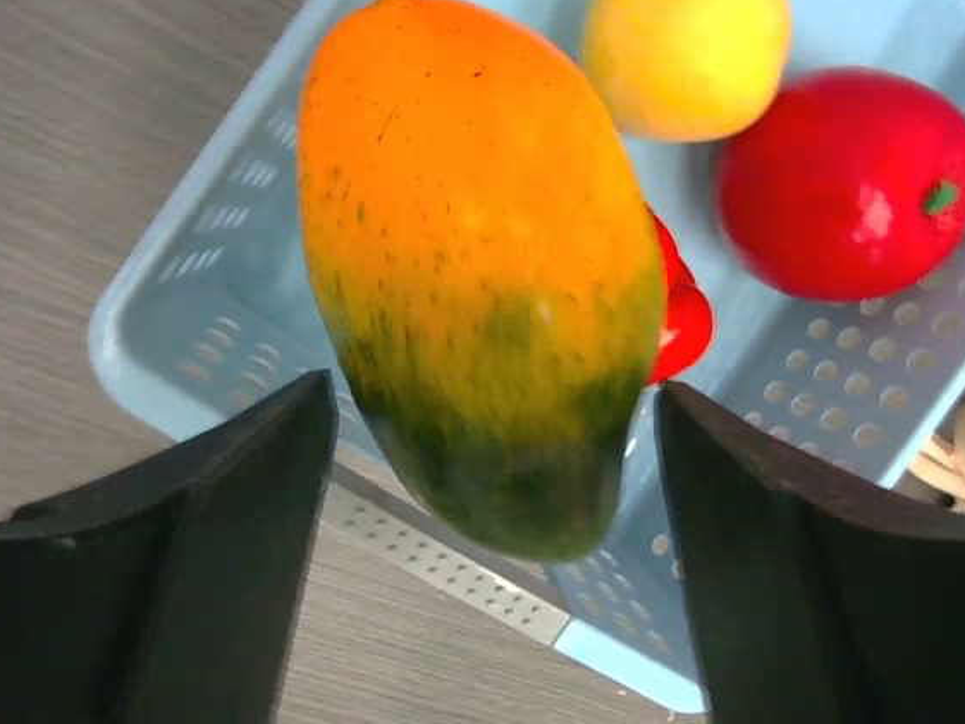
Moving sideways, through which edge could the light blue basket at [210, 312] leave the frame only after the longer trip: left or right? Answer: right
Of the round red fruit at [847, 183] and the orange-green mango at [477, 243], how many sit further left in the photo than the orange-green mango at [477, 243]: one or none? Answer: none
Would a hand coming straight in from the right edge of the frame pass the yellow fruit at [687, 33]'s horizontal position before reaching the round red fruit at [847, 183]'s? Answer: no
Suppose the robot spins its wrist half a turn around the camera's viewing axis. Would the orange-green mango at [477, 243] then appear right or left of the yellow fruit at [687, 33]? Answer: right
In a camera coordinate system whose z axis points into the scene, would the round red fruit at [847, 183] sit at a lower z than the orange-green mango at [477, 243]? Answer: no
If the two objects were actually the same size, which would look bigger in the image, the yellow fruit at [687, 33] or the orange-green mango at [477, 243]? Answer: the orange-green mango
